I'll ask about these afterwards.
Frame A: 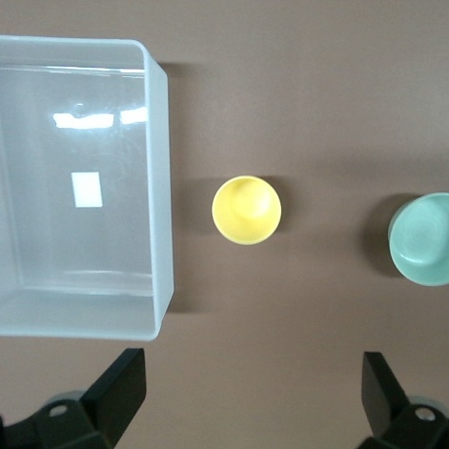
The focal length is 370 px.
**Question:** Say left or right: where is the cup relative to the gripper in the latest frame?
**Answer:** Right.

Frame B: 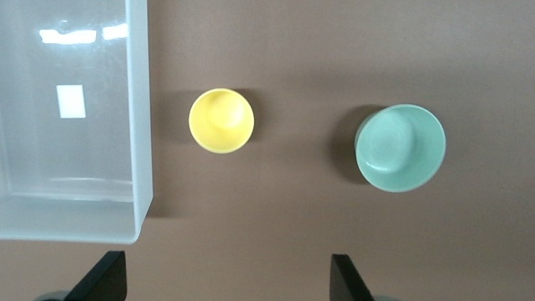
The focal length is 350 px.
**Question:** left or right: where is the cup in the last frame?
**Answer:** Right.

